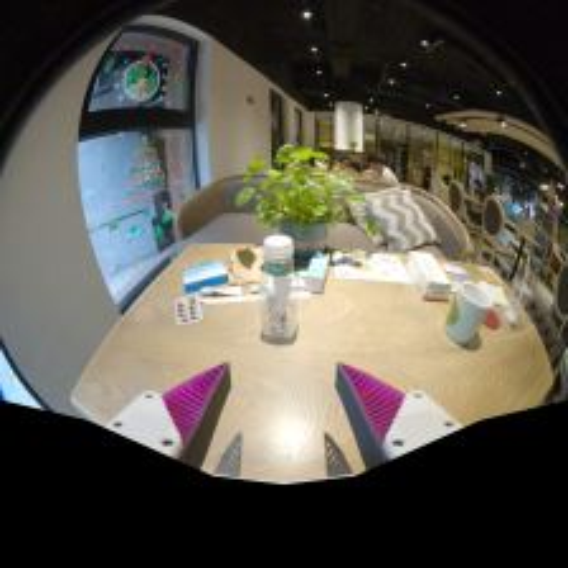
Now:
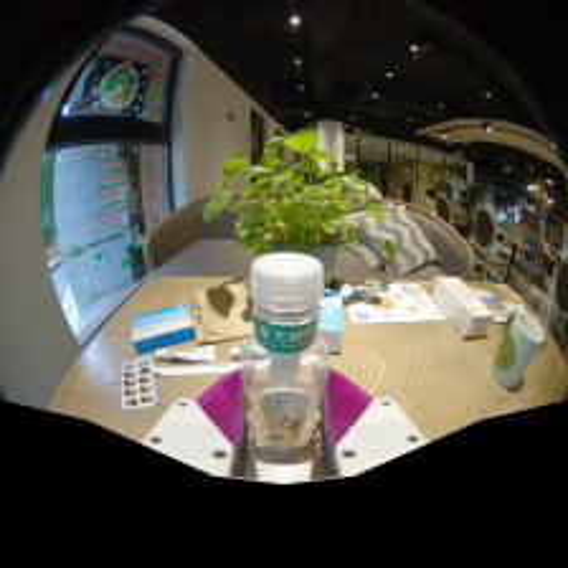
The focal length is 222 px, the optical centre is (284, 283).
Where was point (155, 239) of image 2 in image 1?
[185, 213]
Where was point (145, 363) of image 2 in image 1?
[193, 297]
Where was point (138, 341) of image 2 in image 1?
[188, 284]
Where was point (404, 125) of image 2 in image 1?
[422, 110]
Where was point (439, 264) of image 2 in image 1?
[440, 246]
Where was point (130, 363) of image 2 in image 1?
[181, 298]
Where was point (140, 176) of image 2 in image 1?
[167, 158]
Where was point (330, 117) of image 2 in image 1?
[350, 99]
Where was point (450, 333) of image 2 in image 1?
[412, 293]
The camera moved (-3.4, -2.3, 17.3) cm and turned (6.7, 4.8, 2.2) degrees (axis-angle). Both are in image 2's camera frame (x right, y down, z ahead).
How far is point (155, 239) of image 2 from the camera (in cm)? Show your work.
Same point in image 1: (185, 213)
Lens distortion: too large to triangulate
Depth ≈ 101.7 cm
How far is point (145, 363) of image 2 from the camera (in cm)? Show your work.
Same point in image 1: (193, 297)
Lens distortion: too large to triangulate
Depth ≈ 25.5 cm
